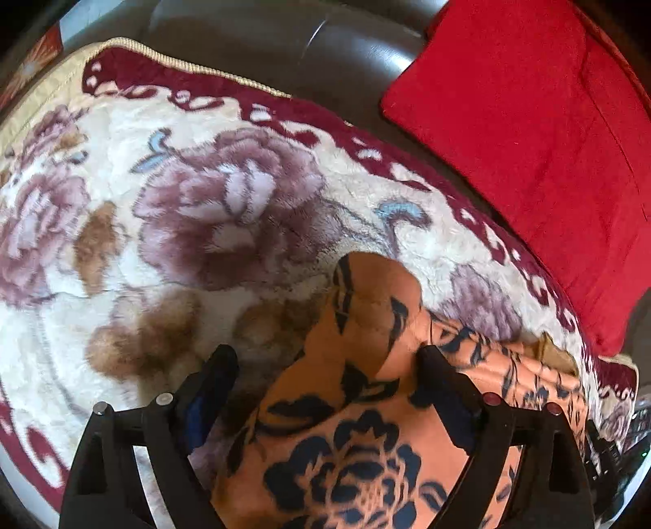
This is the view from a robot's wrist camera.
distance camera to the spot at pixel (223, 433) - 9.4 cm
farther one between the spot at pixel (476, 214) and the spot at pixel (315, 401) - the spot at pixel (476, 214)
the spot at pixel (246, 90) depth - 21.1 cm
closer: the spot at pixel (256, 306) or the spot at pixel (277, 178) - the spot at pixel (256, 306)
